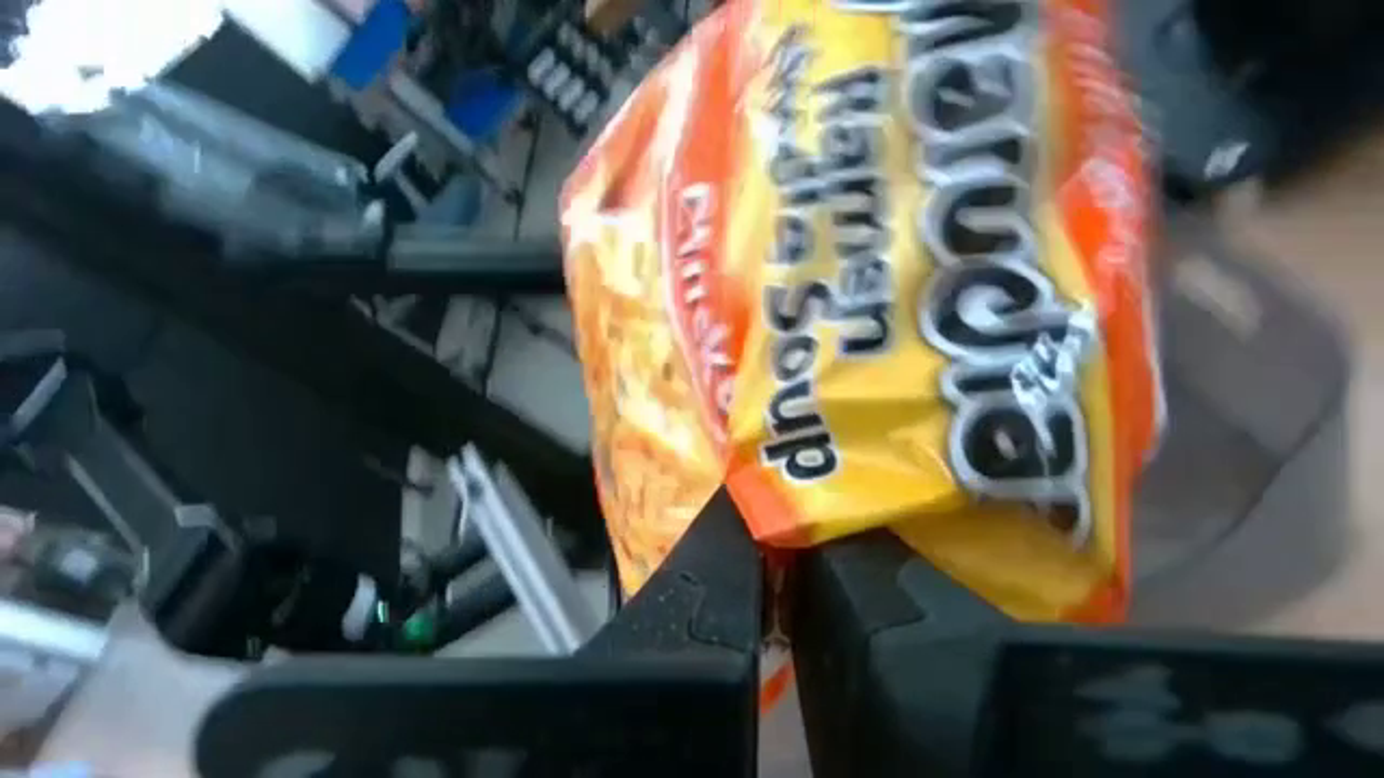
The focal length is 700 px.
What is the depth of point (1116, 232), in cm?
8.9
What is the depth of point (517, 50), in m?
1.470
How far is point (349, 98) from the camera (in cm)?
321.4
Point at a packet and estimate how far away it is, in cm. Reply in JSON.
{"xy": [909, 303], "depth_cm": 8.7}
